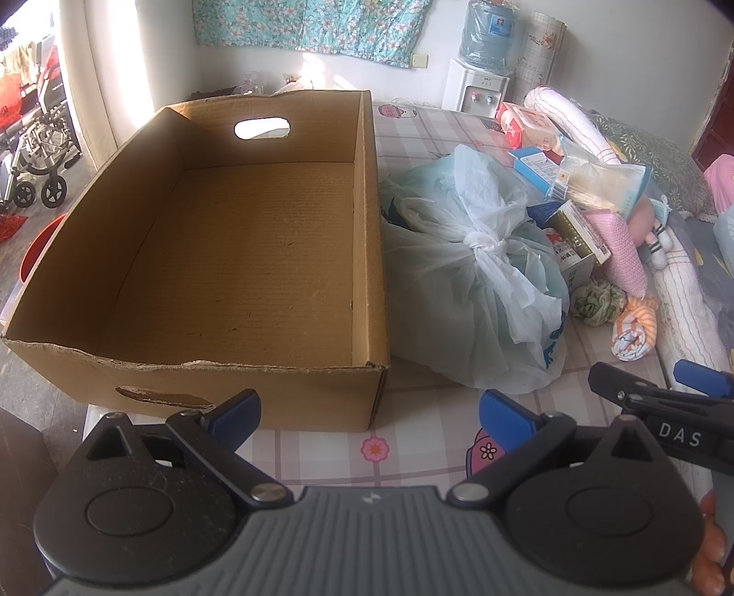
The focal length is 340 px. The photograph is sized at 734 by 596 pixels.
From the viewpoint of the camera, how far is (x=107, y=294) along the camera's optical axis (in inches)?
11.10

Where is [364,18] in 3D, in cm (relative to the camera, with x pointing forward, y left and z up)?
(127.4, 2.9, 151.6)

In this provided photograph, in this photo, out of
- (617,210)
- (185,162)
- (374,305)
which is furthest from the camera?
(185,162)

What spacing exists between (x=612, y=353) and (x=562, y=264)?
11.8 cm

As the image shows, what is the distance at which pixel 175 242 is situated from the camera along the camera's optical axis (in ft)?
1.142

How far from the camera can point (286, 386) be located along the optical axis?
0.565 ft

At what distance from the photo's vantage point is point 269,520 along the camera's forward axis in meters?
0.051

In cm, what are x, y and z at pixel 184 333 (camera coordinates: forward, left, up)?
(28.6, 17.3, -1.8)

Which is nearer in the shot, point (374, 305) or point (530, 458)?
point (530, 458)

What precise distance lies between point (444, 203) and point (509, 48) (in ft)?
5.613

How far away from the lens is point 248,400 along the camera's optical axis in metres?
0.118

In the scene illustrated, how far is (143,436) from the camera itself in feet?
0.248

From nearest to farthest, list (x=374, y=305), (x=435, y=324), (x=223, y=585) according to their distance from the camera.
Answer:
(x=223, y=585), (x=374, y=305), (x=435, y=324)

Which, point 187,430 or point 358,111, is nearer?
point 187,430

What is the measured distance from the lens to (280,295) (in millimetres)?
317

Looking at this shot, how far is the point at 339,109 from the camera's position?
382 mm

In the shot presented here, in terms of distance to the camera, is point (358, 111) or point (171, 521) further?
point (358, 111)

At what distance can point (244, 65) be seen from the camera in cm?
144.4

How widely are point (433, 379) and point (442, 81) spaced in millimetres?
1943

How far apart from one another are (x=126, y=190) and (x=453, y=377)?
395 millimetres

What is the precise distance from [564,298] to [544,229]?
0.352ft

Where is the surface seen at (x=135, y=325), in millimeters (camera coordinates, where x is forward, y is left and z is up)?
(284, 234, -12)

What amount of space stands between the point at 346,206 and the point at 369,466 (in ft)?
0.958
